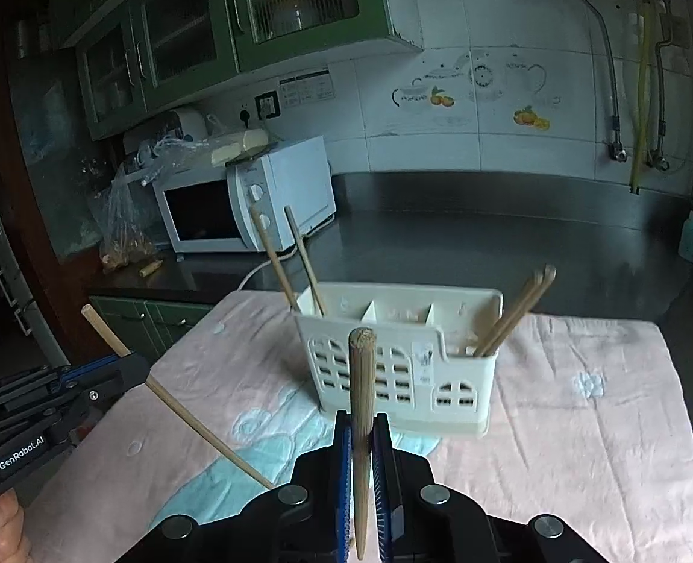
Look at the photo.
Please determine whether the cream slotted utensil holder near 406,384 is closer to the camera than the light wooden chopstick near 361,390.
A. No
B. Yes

A

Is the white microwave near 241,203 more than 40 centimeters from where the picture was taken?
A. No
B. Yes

B

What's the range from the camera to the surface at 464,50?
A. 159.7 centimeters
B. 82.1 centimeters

B

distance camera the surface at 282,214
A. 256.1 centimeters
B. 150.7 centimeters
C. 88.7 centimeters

C

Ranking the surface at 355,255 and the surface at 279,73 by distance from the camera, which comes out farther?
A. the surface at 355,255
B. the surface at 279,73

B

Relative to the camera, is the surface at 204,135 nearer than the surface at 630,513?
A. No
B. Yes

A

